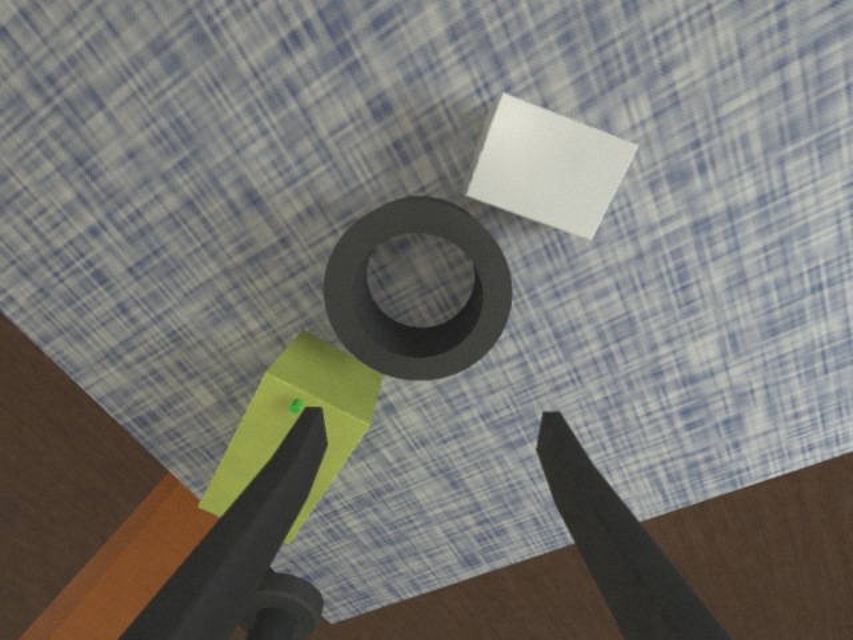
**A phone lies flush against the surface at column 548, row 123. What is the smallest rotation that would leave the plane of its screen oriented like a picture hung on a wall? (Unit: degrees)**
90

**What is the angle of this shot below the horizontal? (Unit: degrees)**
68

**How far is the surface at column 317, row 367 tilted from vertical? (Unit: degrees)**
0

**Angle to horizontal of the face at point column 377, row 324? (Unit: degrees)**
90

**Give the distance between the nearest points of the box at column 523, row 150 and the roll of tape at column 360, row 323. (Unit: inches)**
0.3

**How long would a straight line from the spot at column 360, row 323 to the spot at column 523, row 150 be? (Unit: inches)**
5.1

